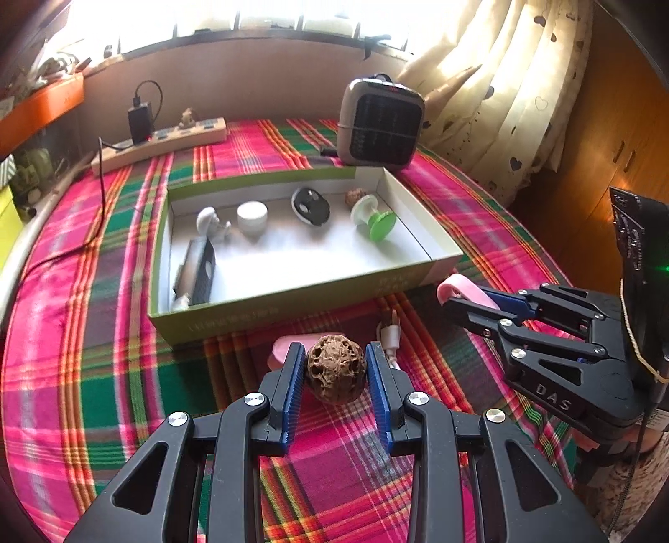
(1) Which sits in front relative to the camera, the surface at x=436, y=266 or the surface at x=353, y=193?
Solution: the surface at x=436, y=266
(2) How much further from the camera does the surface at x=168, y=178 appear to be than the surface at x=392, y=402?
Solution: 191 mm
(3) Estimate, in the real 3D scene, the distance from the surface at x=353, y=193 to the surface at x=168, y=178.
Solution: 244 mm
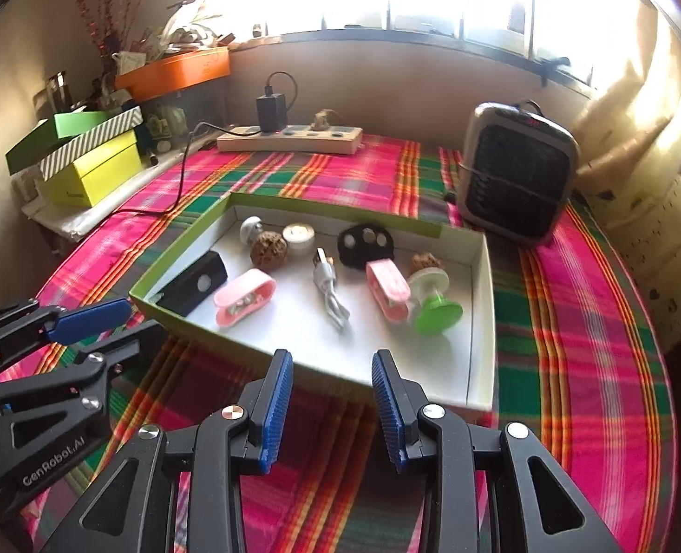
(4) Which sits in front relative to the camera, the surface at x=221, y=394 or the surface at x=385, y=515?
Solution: the surface at x=385, y=515
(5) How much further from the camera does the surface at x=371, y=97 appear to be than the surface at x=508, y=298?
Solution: 283 mm
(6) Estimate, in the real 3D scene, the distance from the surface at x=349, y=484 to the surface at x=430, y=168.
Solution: 404 mm
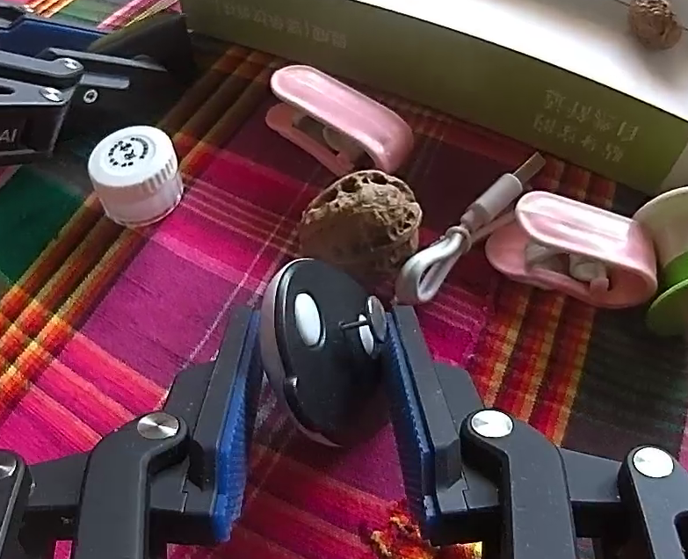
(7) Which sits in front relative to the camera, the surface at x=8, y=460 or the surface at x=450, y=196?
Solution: the surface at x=8, y=460
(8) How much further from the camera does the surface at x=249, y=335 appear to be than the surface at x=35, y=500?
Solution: 43 mm
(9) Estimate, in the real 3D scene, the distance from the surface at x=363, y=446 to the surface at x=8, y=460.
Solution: 81 mm
